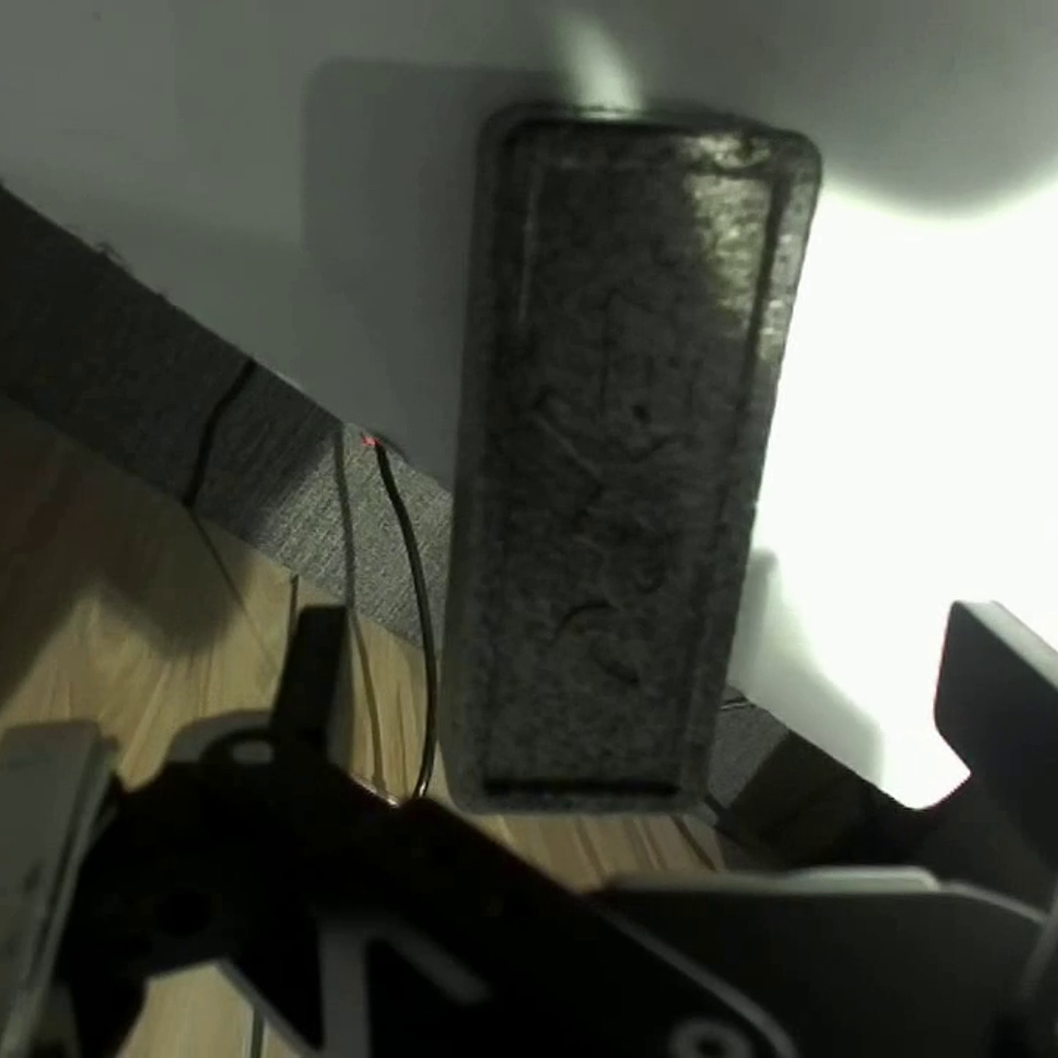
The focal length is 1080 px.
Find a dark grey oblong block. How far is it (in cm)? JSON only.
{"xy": [642, 210], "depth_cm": 16.0}
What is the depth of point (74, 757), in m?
0.109
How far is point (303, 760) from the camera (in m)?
0.112
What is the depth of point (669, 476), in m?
0.176
